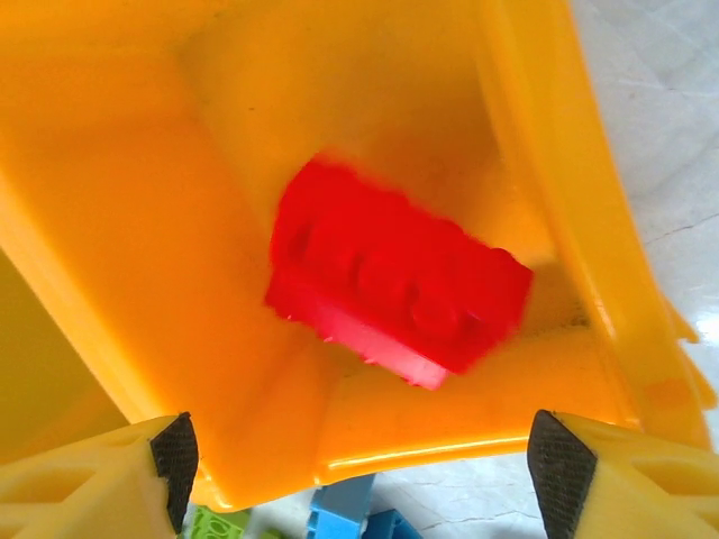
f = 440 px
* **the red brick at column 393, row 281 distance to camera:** 11.0 cm.
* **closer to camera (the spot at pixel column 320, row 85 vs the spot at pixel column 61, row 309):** The spot at pixel column 61, row 309.
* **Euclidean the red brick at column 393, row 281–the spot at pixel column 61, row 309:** 8.4 cm.
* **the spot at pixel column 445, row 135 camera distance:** 13.9 cm.
